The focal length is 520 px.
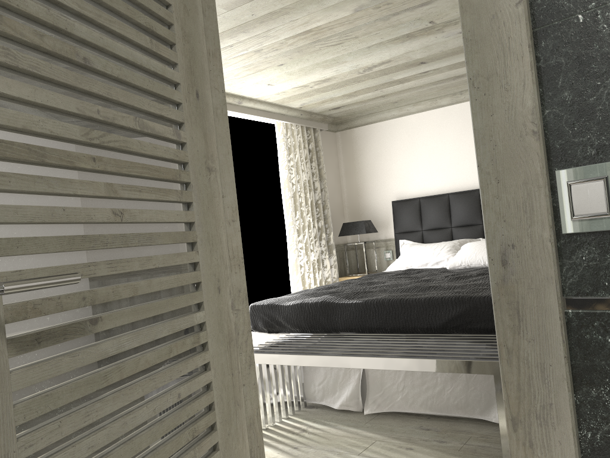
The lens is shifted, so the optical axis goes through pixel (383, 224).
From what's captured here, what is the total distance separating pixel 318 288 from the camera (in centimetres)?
468

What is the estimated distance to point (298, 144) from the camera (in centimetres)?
633

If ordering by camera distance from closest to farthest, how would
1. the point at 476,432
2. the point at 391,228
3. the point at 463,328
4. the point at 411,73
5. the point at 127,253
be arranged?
the point at 127,253, the point at 476,432, the point at 463,328, the point at 411,73, the point at 391,228

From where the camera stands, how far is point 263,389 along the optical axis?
3.55m

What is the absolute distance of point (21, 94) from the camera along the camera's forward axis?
110 centimetres

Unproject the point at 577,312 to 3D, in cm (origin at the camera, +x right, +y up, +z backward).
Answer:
(39, -18, -104)

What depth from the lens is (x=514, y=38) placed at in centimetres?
108

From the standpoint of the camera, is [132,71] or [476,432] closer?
[132,71]

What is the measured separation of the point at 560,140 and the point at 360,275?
223 inches

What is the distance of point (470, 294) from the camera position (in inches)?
132

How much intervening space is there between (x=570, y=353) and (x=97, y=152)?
123cm

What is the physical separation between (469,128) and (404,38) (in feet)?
7.37

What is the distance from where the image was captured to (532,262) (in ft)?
3.55

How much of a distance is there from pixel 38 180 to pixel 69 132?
0.52 feet

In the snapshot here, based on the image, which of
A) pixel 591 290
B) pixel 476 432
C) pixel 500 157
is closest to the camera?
pixel 591 290

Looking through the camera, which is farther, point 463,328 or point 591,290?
point 463,328

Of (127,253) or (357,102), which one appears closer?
(127,253)

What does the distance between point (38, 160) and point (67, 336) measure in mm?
386

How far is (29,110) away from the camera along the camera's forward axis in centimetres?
114

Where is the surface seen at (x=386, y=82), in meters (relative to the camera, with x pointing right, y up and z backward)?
(0.04, 1.49, -5.43)

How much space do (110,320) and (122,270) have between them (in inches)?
5.2

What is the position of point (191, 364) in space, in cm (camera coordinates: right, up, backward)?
(-59, -43, -160)

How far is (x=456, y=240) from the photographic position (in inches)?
236
